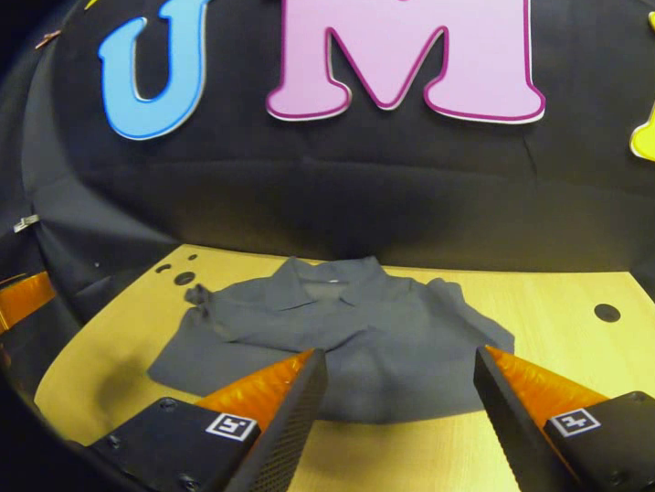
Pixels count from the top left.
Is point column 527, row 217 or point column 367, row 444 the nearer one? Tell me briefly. point column 367, row 444
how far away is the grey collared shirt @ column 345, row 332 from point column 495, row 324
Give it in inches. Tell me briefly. Approximately 8.7 inches.
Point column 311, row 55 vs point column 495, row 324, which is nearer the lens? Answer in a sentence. It looks like point column 311, row 55 is nearer.
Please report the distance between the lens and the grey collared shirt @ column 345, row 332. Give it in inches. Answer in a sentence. I'd estimate 16.2 inches.
